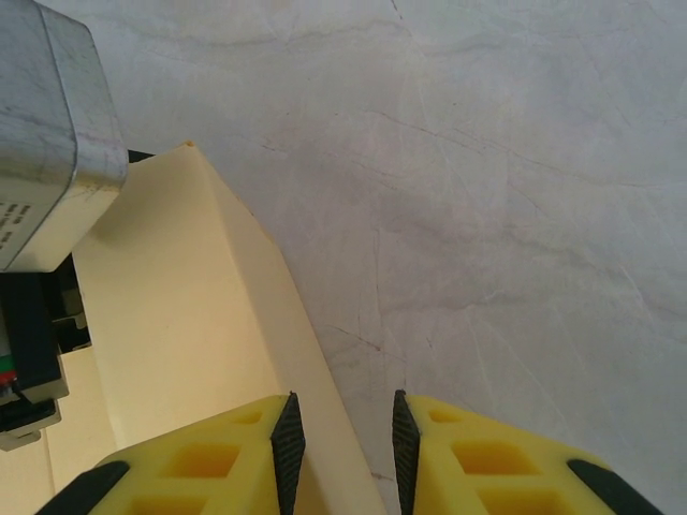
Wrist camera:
the box @ (183,311) left/right from fingers (inches): left by 1.7
fingertip plane to the box @ (183,311) (inches): 1.1
